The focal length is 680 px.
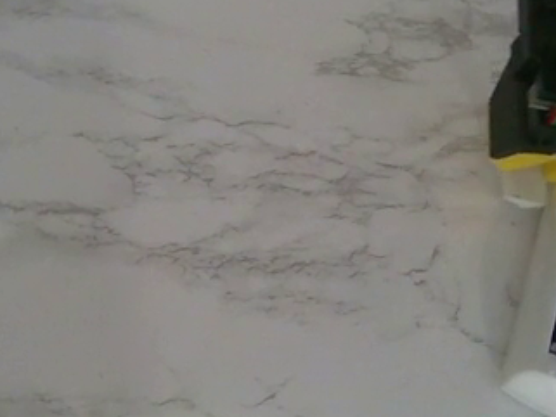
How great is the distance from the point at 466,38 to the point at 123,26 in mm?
229

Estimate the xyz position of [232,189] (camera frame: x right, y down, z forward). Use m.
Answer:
(-0.025, -0.010, 0.372)

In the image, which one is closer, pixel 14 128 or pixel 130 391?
pixel 130 391

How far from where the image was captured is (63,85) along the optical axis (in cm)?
39.5

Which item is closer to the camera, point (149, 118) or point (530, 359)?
point (530, 359)

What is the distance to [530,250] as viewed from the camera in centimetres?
38.2

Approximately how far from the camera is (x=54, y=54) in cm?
40.6

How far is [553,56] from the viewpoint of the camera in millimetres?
306

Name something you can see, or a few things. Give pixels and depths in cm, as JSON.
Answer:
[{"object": "remote control", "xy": [537, 308], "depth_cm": 34.0}]

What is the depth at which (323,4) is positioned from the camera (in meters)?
0.469

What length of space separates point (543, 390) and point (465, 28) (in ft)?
0.860

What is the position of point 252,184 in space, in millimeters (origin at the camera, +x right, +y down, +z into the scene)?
(-15, -13, 376)

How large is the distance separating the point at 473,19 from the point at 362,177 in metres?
0.171

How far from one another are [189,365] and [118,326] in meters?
0.039

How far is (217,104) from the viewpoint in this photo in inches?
15.91

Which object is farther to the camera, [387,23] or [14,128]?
[387,23]

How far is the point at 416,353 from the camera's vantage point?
1.096ft

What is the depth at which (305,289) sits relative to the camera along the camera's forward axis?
1.129 ft
